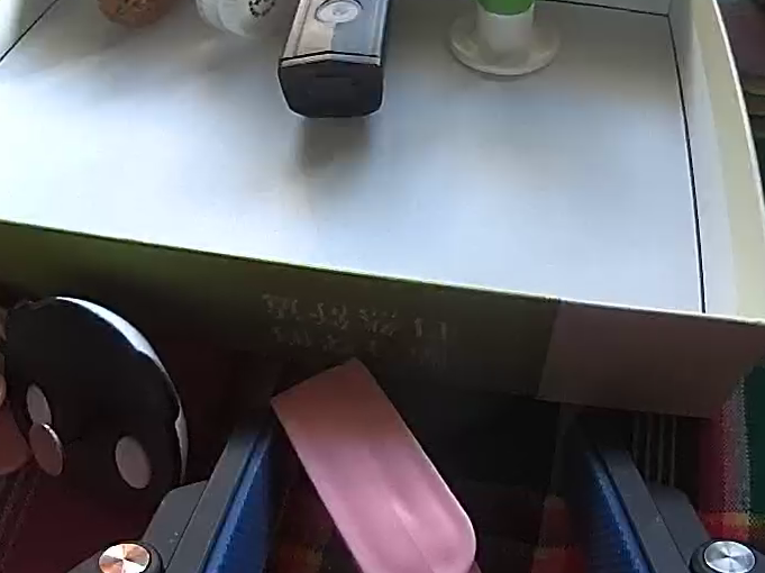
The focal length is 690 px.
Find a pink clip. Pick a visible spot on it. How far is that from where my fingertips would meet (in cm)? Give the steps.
Where the fingertips would meet: pixel (424, 441), depth: about 12.9 cm
Pink clip: pixel (408, 535), depth: about 9.3 cm
Forward = object depth - fingertip depth = 9.3 - 12.9 = -3.6 cm
Right of the fingertips: about -0.3 cm
Down from the fingertips: about 0.4 cm
Straight-line distance = sqrt(forward^2 + right^2 + down^2) = sqrt((-3.6)^2 + (-0.3)^2 + 0.4^2) = 3.6 cm
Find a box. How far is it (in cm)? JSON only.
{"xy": [564, 230], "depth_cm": 15.7}
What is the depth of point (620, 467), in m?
0.097
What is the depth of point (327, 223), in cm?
16.1
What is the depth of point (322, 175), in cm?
17.0
